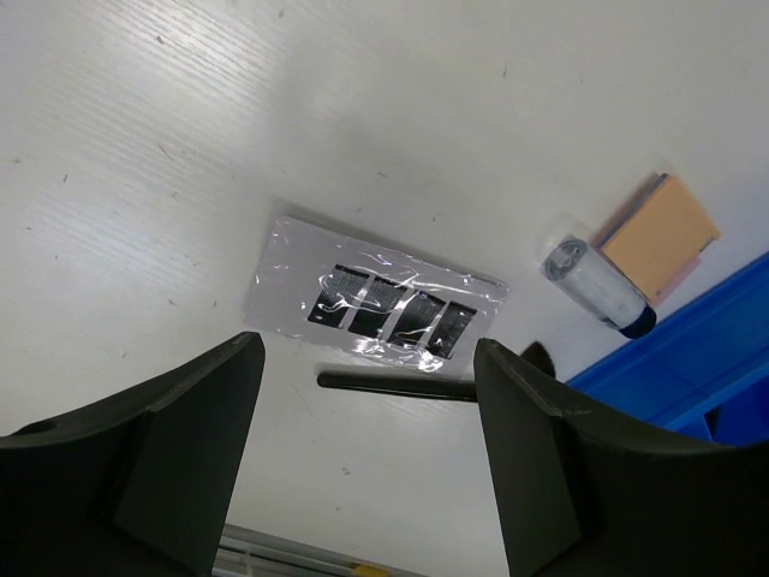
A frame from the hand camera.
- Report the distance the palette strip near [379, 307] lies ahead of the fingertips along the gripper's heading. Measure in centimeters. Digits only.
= 11.7
